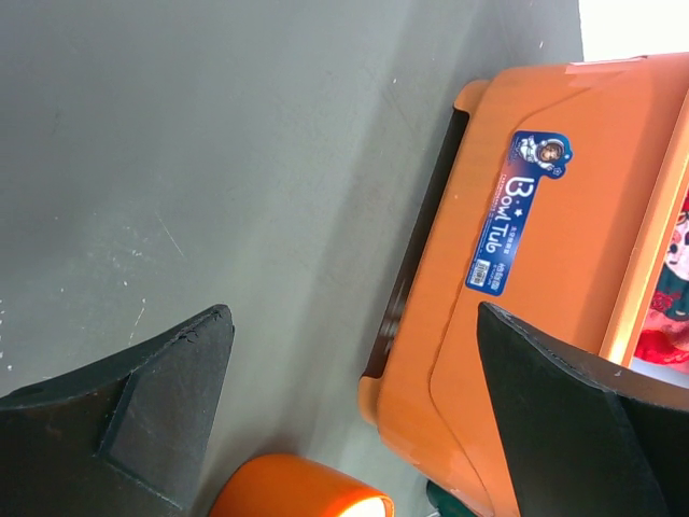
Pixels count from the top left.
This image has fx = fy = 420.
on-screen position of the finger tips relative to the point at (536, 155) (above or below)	Below.
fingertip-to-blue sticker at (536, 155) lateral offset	Right 12.7 centimeters.
